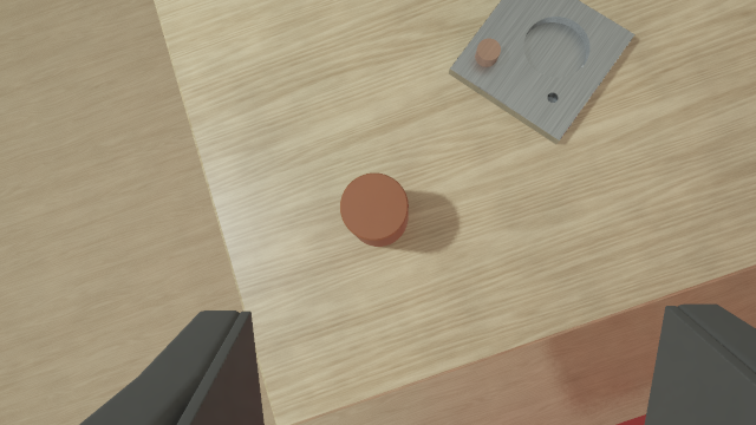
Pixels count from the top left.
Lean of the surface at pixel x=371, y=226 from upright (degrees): 90
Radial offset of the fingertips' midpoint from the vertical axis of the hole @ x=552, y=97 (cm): 15.5
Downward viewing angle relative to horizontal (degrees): 81
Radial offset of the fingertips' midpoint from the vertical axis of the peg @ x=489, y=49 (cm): 16.5
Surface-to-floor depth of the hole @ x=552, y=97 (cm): 0.7
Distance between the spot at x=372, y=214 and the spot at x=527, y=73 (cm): 14.0
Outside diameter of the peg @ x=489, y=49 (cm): 1.5
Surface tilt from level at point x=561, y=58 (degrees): 0
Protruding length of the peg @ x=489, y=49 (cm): 0.9
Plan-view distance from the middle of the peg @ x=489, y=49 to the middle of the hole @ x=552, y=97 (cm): 4.9
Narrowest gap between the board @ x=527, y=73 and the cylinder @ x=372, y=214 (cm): 8.6
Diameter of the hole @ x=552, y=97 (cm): 0.7
